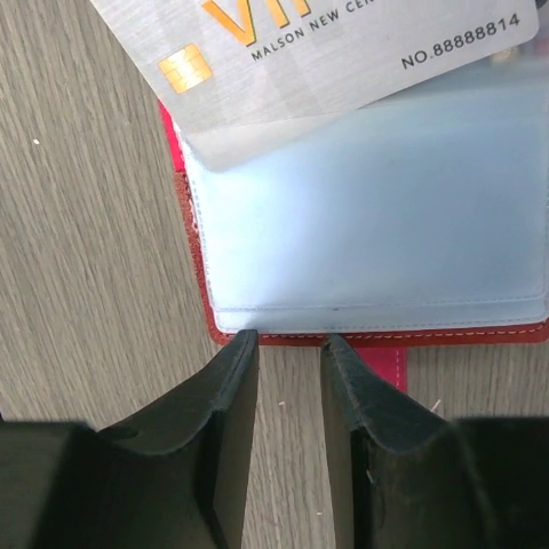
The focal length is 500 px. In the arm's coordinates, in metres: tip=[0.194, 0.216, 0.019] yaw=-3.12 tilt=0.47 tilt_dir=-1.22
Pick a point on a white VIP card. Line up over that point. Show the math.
White VIP card: pixel (260, 68)
Where the gripper would land: (286, 339)
Error right in the picture ≈ -0.004 m
Error up in the picture ≈ 0.075 m
Picture right, in the arm's axes = (cos(yaw), sin(yaw)) = (cos(-3.12), sin(-3.12)) = (-1.000, -0.022)
Picture up, in the arm's axes = (-sin(yaw), cos(yaw)) = (0.022, -1.000)
Move = error right · picture right + error up · picture up = -0.004 · (-1.000, -0.022) + 0.075 · (0.022, -1.000) = (0.006, -0.075) m
New position = tip + move = (0.194, 0.216) + (0.006, -0.075) = (0.200, 0.141) m
Distance to move = √(0.006² + (-0.075)²) = 0.075 m
Lined up before the move (within 0.02 m)? 0.075 ≥ 0.02, so no
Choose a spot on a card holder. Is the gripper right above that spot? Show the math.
Card holder: pixel (374, 235)
Where the gripper would land: (286, 339)
Error right in the picture ≈ 0.024 m
Error up in the picture ≈ 0.034 m
Picture right, in the arm's axes = (cos(yaw), sin(yaw)) = (cos(-3.12), sin(-3.12)) = (-1.000, -0.022)
Picture up, in the arm's axes = (-sin(yaw), cos(yaw)) = (0.022, -1.000)
Move = error right · picture right + error up · picture up = 0.024 · (-1.000, -0.022) + 0.034 · (0.022, -1.000) = (-0.023, -0.035) m
New position = tip + move = (0.194, 0.216) + (-0.023, -0.035) = (0.171, 0.181) m
Distance to move = √((-0.023)² + (-0.035)²) = 0.042 m
Lined up (within 0.02 m)? 0.042 ≥ 0.02, so no
